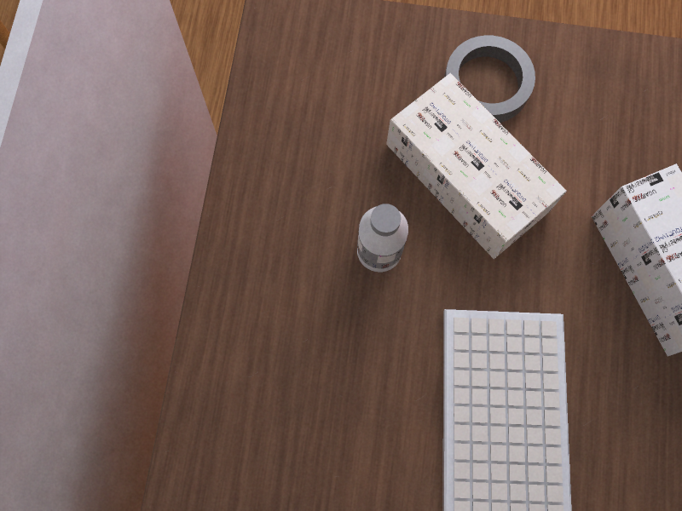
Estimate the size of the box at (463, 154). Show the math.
Physical size ≈ 18.8 cm
Edges: (414, 101), (531, 226)
Apparent size = √((531 − 414)² + (226 − 101)²) = 171 px
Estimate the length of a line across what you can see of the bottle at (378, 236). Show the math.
Physical size ≈ 4.7 cm
Edges: (359, 232), (404, 243)
Apparent size = √((404 − 359)² + (243 − 232)²) = 46 px
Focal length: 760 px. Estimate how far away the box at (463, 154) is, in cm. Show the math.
Distance = focal length × physical size / apparent size = 760 × 18.8 / 171 = 83.6 cm
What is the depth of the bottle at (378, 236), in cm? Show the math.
Distance = focal length × physical size / apparent size = 760 × 4.7 / 46 = 77.7 cm
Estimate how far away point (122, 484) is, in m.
1.137
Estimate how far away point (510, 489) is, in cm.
77.4
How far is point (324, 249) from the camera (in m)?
0.860
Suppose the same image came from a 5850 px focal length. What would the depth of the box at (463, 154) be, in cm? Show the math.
Distance = focal length × physical size / apparent size = 5850 × 18.8 / 171 = 643.2 cm
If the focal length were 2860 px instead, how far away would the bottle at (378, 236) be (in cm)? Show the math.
Distance = focal length × physical size / apparent size = 2860 × 4.7 / 46 = 292.2 cm
